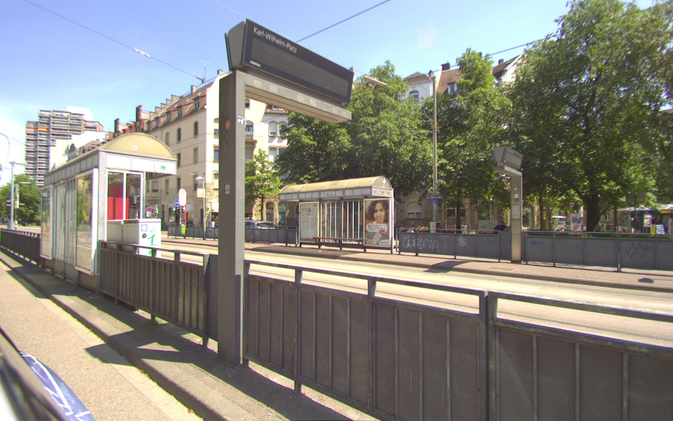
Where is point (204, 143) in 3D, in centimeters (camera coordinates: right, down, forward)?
(-1602, -805, 4422)

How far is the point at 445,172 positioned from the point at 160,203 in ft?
145

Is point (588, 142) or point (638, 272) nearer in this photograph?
point (638, 272)

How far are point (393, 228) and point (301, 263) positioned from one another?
3778mm

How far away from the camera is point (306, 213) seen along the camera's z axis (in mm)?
16460

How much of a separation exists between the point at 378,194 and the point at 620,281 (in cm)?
718

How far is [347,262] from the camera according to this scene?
1198 cm

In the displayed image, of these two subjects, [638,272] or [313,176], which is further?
[313,176]

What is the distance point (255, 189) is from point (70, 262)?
3380 centimetres

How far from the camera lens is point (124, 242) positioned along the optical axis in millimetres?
5532

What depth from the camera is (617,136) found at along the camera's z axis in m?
17.2

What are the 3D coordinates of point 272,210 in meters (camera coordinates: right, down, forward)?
(-7.65, 0.12, 45.80)

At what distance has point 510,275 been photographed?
28.9ft

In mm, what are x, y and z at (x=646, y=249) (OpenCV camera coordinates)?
(7702, 967, 8558)

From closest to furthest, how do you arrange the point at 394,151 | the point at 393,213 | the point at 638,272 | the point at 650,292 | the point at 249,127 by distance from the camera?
the point at 249,127 < the point at 650,292 < the point at 638,272 < the point at 393,213 < the point at 394,151

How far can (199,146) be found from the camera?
148ft

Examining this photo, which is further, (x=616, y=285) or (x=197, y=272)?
(x=197, y=272)

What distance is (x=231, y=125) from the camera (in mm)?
3209

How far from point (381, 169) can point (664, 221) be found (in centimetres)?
3169

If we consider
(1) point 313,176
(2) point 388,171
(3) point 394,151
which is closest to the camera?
(3) point 394,151

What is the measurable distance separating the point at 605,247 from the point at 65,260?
1312 centimetres

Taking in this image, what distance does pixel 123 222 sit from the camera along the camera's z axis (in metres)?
5.57

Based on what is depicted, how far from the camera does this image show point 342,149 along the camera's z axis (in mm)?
30548
